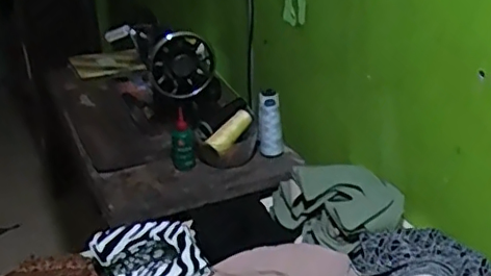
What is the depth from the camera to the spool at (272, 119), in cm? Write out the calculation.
Opposite edges: (266, 89), (271, 157)
Physical span across the line of sight ≈ 13.7 cm
Apparent span = √((271 − 266)² + (157 − 89)²) = 68 px
Focal length ≈ 610 px
Distance = focal length × physical span ÷ apparent span = 610 × 13.7 ÷ 68 = 122.9 cm
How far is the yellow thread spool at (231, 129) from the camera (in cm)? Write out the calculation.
Opposite edges: (213, 148), (250, 113)
Physical span across the line of sight ≈ 10.1 cm
Apparent span = √((250 − 213)² + (148 − 113)²) = 51 px
Distance = focal length × physical span ÷ apparent span = 610 × 10.1 ÷ 51 = 120.8 cm
